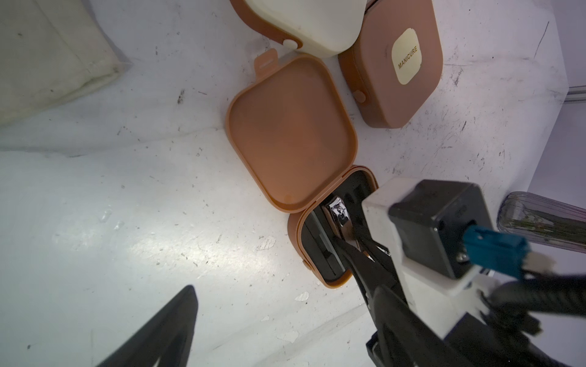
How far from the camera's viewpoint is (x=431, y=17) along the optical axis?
8.05 inches

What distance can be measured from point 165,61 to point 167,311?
0.450 ft

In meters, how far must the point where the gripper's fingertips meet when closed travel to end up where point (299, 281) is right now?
0.14

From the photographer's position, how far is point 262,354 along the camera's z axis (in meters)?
0.22

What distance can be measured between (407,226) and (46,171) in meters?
0.20

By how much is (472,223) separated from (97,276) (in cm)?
22.0

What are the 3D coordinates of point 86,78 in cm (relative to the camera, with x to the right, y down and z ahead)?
(-11.3, -5.4, 11.5)

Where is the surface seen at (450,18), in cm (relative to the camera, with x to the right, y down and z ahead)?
(20.5, -19.2, 26.1)

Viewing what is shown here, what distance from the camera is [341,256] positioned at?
0.707 feet

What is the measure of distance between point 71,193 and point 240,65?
0.13m

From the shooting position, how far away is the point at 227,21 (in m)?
0.15

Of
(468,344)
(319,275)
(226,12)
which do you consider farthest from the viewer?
(319,275)

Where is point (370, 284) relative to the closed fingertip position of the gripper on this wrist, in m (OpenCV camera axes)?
(0.060, 0.021, 0.058)

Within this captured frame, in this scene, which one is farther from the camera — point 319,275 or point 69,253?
point 319,275

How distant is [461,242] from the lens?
8.8cm

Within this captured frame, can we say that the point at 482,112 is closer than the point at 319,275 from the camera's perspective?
No

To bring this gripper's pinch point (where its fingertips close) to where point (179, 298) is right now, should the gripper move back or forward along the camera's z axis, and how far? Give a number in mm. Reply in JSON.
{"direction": "back", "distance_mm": 17}

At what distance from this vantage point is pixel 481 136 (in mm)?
365

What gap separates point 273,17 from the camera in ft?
0.45

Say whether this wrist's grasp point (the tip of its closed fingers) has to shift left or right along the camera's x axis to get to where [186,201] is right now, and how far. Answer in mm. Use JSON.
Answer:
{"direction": "left", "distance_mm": 78}

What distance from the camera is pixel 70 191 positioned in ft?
0.41

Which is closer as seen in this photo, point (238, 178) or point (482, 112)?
point (238, 178)

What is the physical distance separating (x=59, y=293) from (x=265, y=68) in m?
0.20

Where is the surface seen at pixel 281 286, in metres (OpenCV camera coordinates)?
(-0.008, 0.103, 0.216)

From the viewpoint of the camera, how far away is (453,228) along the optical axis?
86mm

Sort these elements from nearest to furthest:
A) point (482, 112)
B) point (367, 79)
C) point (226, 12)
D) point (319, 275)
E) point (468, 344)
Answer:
point (468, 344) → point (226, 12) → point (367, 79) → point (319, 275) → point (482, 112)

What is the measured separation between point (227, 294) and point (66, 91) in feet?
0.57
